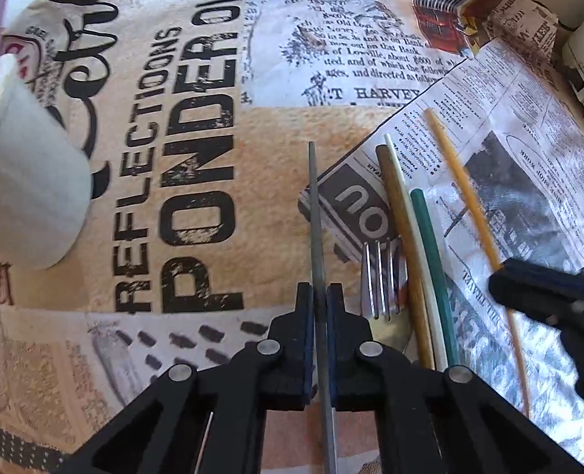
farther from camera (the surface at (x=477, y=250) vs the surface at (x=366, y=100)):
The surface at (x=366, y=100)
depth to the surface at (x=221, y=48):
16 cm
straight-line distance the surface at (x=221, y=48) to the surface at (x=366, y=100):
11 cm
